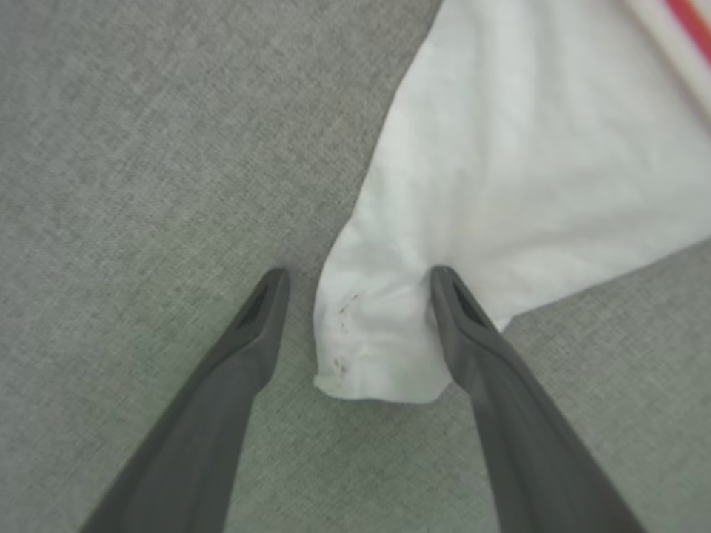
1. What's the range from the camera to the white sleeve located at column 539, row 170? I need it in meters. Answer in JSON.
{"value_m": 0.086}
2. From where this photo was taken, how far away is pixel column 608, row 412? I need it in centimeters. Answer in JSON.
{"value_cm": 10.8}
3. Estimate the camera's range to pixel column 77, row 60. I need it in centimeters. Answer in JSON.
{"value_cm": 8.5}
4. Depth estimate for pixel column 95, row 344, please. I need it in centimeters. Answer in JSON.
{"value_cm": 10.1}
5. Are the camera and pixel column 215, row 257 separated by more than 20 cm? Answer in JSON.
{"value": false}
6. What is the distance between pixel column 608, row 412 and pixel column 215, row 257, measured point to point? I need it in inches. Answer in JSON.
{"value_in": 4.8}
